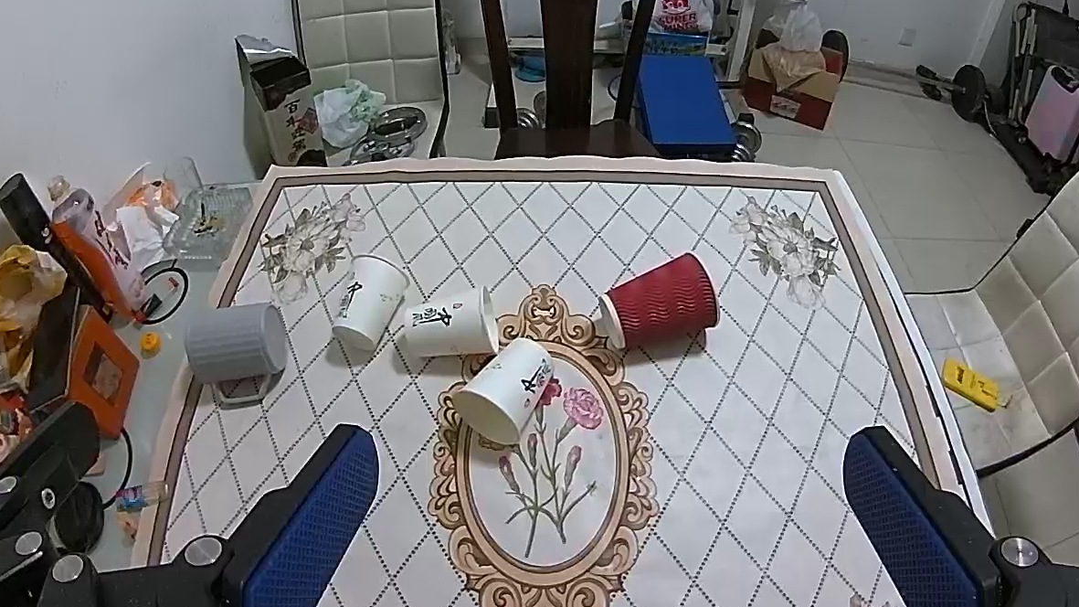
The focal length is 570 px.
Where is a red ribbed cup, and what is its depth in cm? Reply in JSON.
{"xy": [667, 302], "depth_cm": 57.1}
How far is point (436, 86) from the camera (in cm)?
140.9
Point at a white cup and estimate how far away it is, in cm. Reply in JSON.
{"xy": [500, 400], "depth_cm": 48.2}
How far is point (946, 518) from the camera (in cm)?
7.6
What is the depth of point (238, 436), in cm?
49.0
